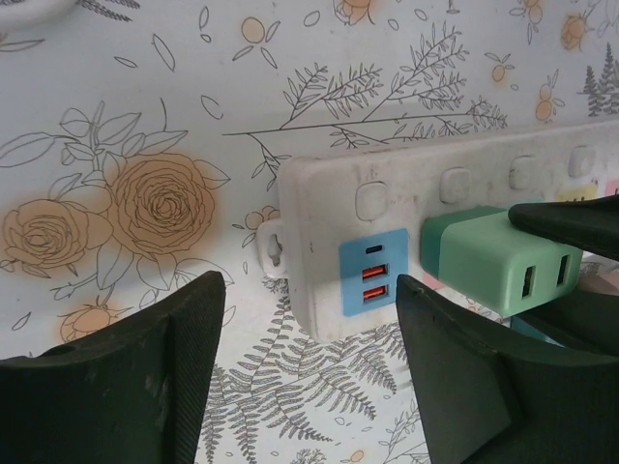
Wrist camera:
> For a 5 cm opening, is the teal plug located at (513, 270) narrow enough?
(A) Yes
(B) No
(A)
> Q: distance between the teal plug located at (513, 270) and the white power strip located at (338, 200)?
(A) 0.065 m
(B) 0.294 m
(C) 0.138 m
(A)
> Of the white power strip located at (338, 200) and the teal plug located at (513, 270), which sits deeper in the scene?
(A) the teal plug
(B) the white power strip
(B)
